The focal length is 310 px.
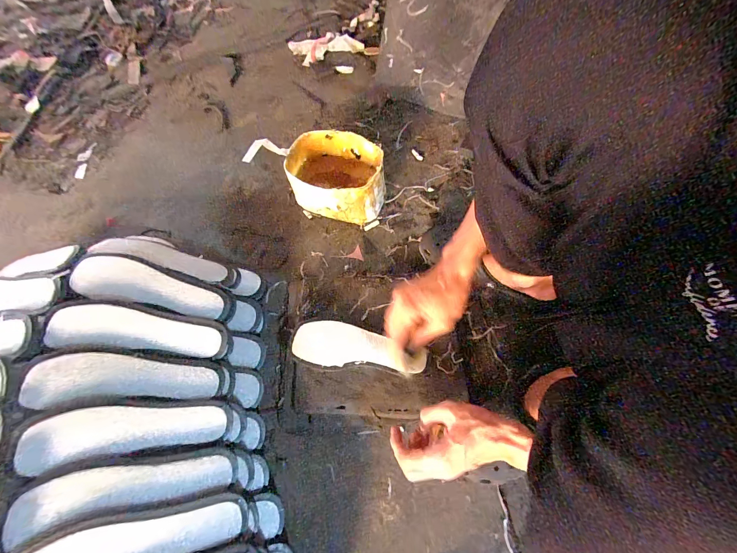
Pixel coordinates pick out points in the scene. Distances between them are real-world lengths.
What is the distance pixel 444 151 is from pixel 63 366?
81.0 centimetres

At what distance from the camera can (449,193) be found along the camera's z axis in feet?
2.322

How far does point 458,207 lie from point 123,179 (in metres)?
0.830

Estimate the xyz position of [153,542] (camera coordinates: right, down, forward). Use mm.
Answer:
(-258, 318, 373)

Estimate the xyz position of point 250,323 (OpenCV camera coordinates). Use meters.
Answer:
(-0.212, 0.085, 0.561)

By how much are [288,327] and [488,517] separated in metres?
0.438

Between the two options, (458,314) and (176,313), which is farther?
(176,313)

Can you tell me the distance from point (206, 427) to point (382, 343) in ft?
0.953

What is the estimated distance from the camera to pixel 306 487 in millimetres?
485

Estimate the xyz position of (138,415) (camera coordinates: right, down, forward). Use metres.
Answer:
(-0.314, 0.190, 0.424)

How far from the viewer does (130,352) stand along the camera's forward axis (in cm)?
46.7

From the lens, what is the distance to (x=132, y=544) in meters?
0.366

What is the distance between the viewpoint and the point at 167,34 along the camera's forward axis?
1.052 m

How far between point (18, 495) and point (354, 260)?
1.826 ft

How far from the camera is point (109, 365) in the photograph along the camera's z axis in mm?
435

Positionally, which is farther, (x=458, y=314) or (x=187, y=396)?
(x=187, y=396)

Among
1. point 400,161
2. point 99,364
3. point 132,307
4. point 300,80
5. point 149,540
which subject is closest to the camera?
point 149,540

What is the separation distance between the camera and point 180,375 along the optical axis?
1.521ft

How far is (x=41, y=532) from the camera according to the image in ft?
1.152

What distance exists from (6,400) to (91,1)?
1.167 metres

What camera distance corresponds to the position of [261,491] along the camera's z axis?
18.09 inches

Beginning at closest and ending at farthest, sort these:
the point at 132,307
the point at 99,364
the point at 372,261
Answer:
1. the point at 99,364
2. the point at 132,307
3. the point at 372,261
